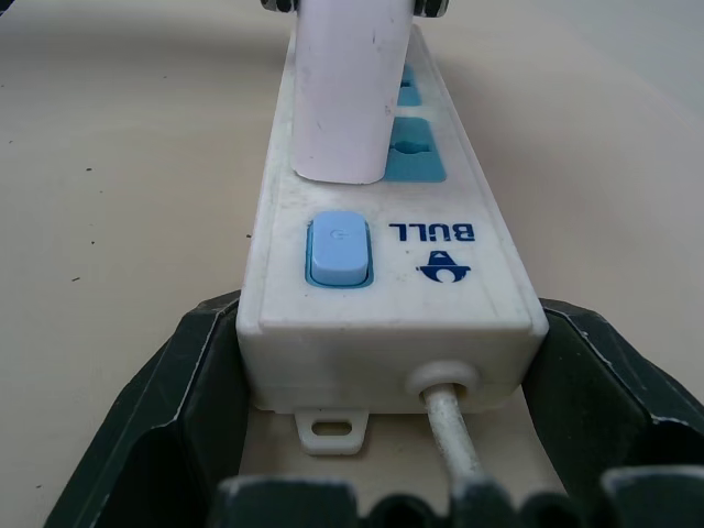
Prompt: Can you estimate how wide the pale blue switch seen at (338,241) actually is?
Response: It's about 1 centimetre across.

